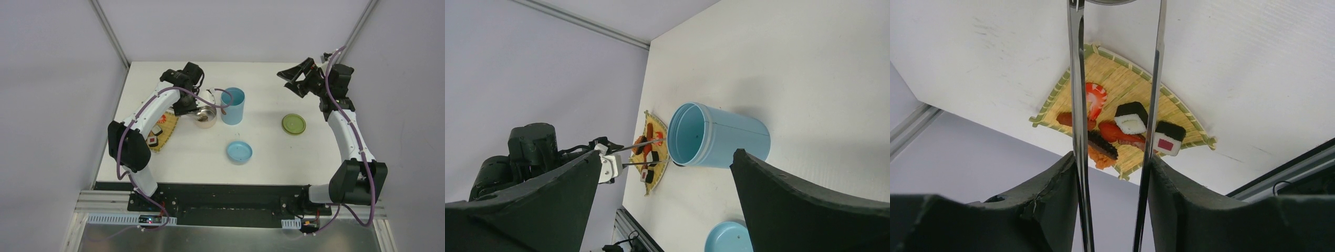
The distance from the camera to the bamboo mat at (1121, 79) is 291 mm.
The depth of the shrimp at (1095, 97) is 318 mm.
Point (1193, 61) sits 253 mm from the camera.
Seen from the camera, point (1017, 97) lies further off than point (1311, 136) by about 117 mm.
